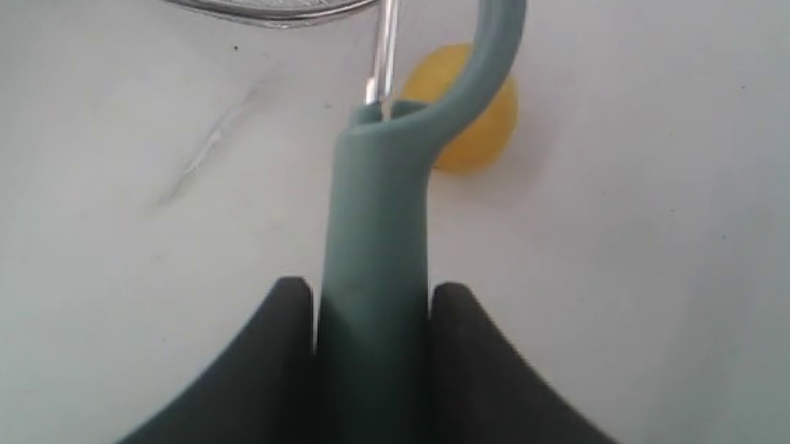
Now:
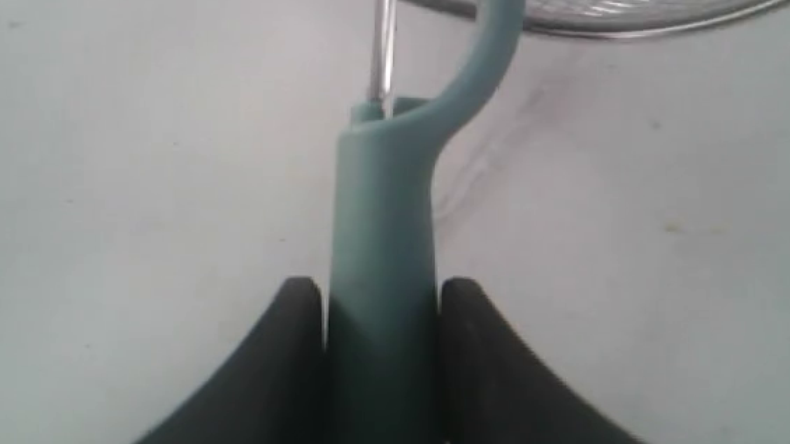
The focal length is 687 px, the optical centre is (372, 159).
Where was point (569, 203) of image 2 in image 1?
[280, 155]
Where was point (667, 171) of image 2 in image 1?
[338, 131]
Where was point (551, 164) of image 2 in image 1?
[267, 133]
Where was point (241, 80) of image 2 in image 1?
[33, 93]
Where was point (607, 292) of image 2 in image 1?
[306, 206]
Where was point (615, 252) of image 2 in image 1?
[310, 181]
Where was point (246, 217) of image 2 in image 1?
[38, 188]
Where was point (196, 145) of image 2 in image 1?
out of view
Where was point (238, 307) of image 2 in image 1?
[30, 254]
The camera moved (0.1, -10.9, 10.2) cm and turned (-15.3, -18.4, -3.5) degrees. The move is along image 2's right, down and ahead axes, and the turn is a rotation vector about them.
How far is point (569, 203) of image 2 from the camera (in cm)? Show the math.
Same point in image 1: (280, 155)
Lens distortion: small
With the camera's turn undone = (280, 155) rotated by (15.3, 18.4, 3.5) degrees = (511, -35)
Disparity in y = -35 - 203 = -238 px
Pixels from centre = -35 - 159 = -194 px
Depth = (focal length · move down - pixels from centre · move ahead) / disparity = (687 · (-10.9) - (-194) · 10.2) / (-238) = (-7488.3 - (-1978.8)) / (-238) = -5509.5 / (-238) = 23.1 cm
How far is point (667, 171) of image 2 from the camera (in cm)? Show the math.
Same point in image 1: (338, 131)
Lens distortion: small
With the camera's turn undone = (338, 131) rotated by (15.3, 18.4, 3.5) degrees = (577, -61)
Disparity in y = -61 - 171 = -232 px
Pixels from centre = -61 - 159 = -220 px
Depth = (focal length · move down - pixels from centre · move ahead) / disparity = (687 · (-10.9) - (-220) · 10.2) / (-232) = (-7488.3 - (-2244)) / (-232) = -5244.3 / (-232) = 22.6 cm
